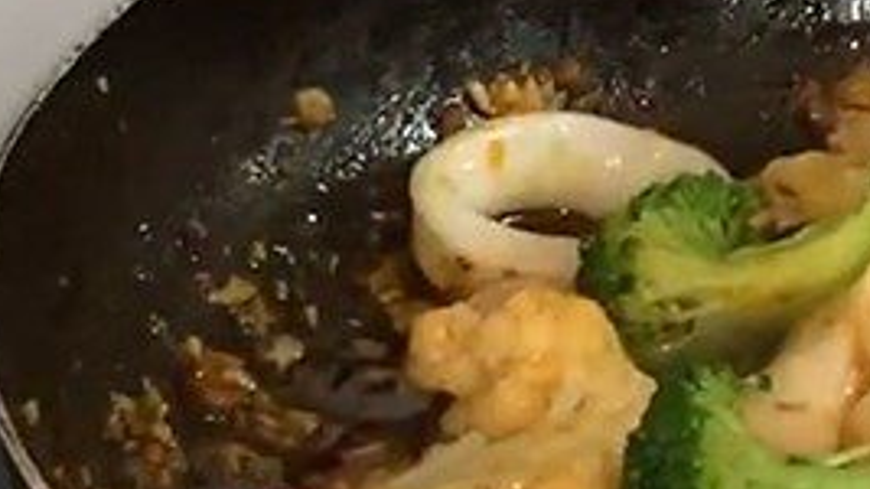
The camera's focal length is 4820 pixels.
The squid ring located at (x=529, y=184) appears at a camera distance of 805 millimeters.
The cauliflower floret located at (x=519, y=418) appears at a camera distance of 738 millimeters.
The spot at (x=685, y=89) appears at a camera distance of 849 millimeters.
